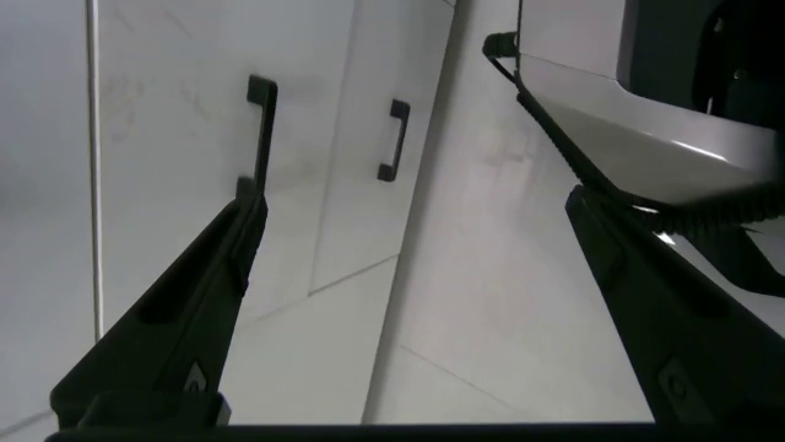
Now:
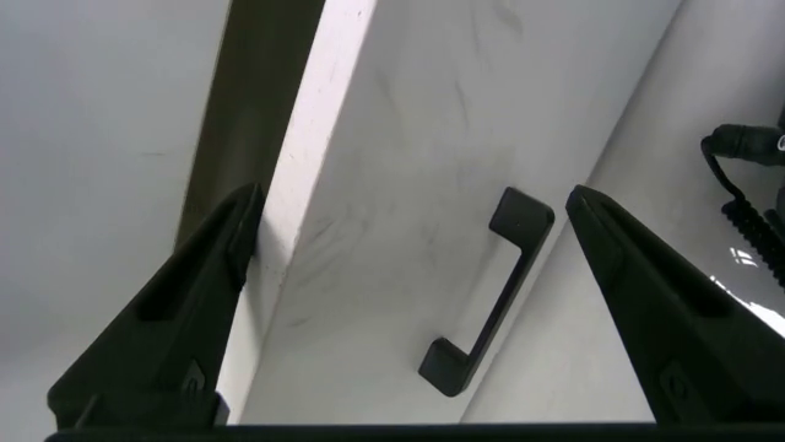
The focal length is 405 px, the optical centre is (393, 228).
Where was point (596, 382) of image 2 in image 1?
[475, 257]
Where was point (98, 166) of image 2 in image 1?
[34, 94]
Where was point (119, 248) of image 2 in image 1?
[57, 142]
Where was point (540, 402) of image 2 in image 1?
[441, 285]
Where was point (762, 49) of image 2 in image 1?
out of view
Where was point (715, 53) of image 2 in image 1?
out of view
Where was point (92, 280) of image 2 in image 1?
[46, 162]
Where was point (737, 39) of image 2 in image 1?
out of view
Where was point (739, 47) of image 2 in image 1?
out of view
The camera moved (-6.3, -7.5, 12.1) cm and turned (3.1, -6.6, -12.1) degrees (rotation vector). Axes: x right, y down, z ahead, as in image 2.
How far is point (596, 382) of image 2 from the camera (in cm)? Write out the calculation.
Same point in image 1: (475, 257)
Lens distortion: small
Corrected for the turn = (475, 257) rotated by (-3.1, 6.6, 12.1) degrees = (515, 302)
Shift in x = 515 − 596 = -81 px
Pixels from centre = 515 − 393 = 122 px
Depth = (focal length × move right − pixels from centre × move ahead) / shift = (405 × (-6.3) − 122 × 12.1) / (-81) = (-2551.5 − 1476.2) / (-81) = -4027.7 / (-81) = 49.7 cm
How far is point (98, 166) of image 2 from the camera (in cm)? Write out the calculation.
Same point in image 1: (34, 94)
Lens distortion: small
Corrected for the turn = (34, 94) rotated by (-3.1, 6.6, 12.1) degrees = (144, 68)
Shift in y = 68 − 166 = -98 px
Pixels from centre = 68 − 228 = -160 px
Depth = (focal length × move down − pixels from centre × move ahead) / shift = (405 × (-7.5) − (-160) × 12.1) / (-98) = (-3037.5 − (-1936)) / (-98) = -1101.5 / (-98) = 11.2 cm
